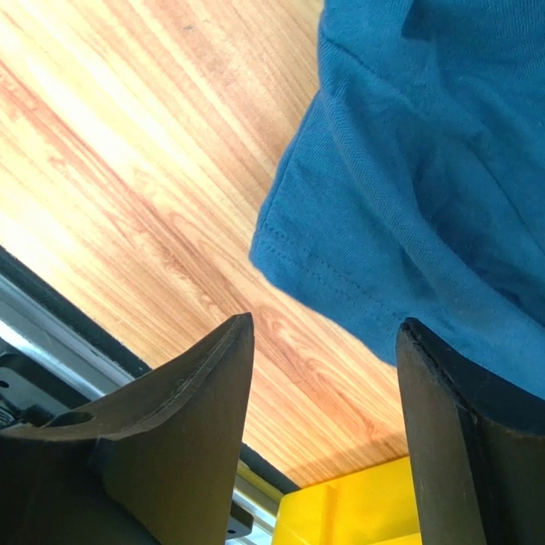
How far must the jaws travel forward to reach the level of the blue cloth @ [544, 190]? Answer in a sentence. The forward distance from the fingertips along the gripper's axis to the blue cloth @ [544, 190] is 4.5 centimeters.
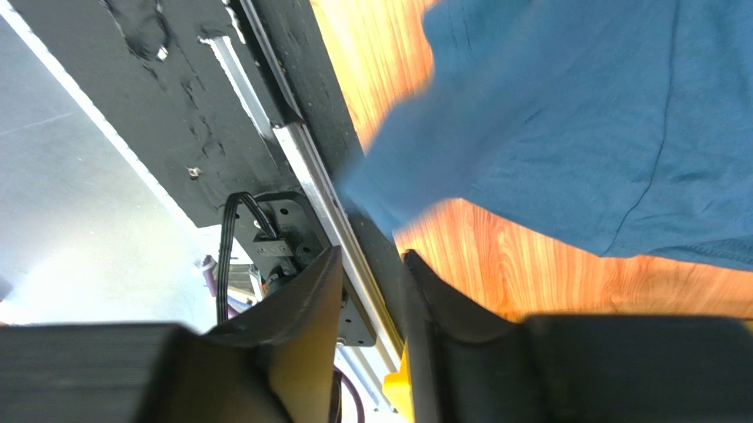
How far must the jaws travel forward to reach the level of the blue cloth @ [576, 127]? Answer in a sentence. The forward distance from the fingertips along the gripper's axis to the blue cloth @ [576, 127] is 7.3 centimeters.
